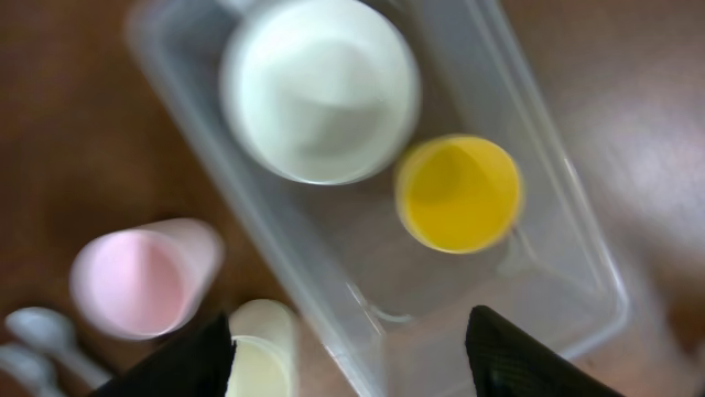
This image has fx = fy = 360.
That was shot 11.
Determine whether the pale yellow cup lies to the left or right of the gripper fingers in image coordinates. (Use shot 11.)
right
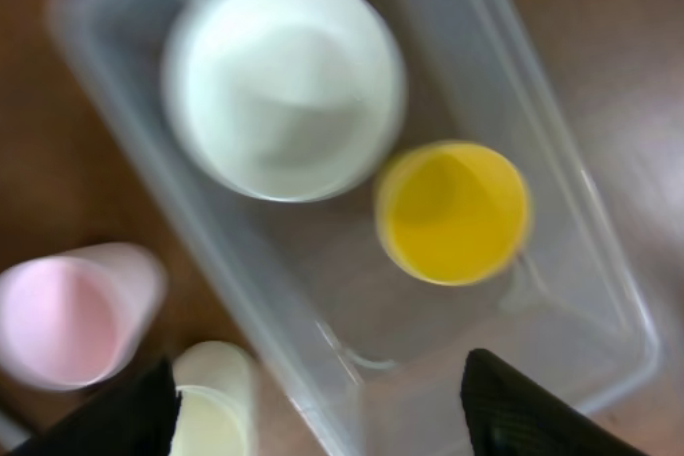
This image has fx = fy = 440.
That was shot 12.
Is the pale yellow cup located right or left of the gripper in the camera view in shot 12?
right
